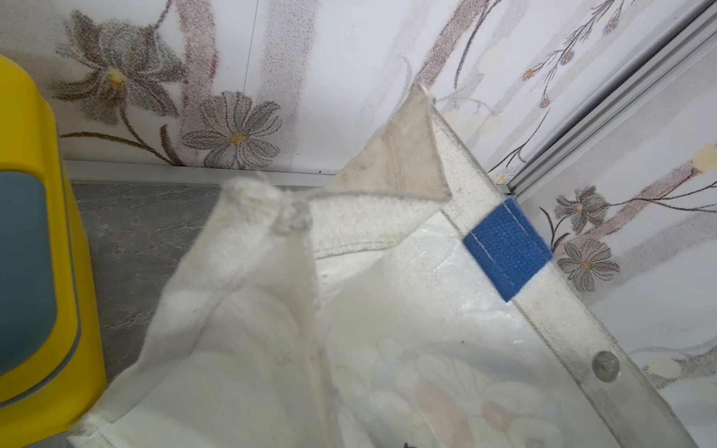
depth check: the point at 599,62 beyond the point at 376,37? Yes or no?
Yes.
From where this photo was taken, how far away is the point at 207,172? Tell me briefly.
Looks like 14.4 inches.
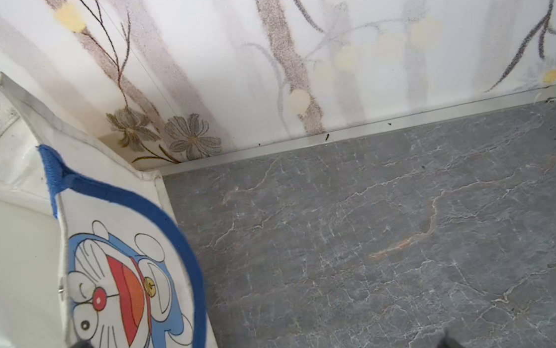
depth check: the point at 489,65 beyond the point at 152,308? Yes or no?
Yes.
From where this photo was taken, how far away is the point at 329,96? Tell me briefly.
Looks like 20.3 inches.
